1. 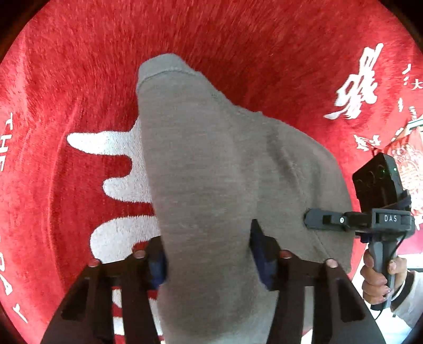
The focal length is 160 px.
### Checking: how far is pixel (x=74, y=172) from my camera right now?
11.5 cm.

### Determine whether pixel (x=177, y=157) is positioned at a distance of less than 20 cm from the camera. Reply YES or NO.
YES

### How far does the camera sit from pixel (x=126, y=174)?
Depth: 13.7 cm.

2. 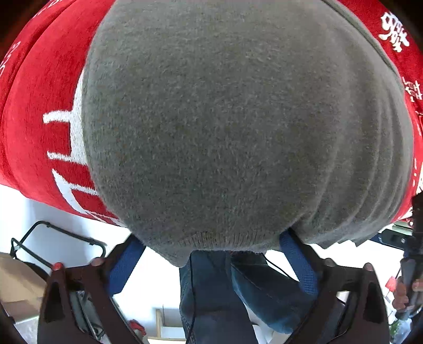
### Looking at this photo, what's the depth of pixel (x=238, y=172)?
Maybe 6.6 cm.

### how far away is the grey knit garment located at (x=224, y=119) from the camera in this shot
About 5.5 cm from the camera.

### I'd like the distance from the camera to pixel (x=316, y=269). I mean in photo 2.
Somewhere near 5.9 cm.

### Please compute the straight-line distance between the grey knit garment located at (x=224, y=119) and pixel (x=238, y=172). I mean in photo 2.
Roughly 2.2 cm.

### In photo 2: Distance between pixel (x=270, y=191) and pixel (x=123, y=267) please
Close to 8.8 cm.

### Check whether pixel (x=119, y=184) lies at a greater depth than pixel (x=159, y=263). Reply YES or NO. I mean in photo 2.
NO

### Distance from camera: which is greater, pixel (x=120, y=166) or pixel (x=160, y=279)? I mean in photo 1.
The farther one is pixel (x=120, y=166).

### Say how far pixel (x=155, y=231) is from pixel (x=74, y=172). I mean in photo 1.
10.0 cm or so.

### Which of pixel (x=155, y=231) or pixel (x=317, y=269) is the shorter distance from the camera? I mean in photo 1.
Pixel (x=317, y=269) is closer.

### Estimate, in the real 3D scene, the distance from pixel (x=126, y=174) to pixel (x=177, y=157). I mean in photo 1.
Somewhere around 6.9 cm.

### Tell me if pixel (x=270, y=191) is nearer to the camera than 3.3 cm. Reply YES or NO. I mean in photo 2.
NO

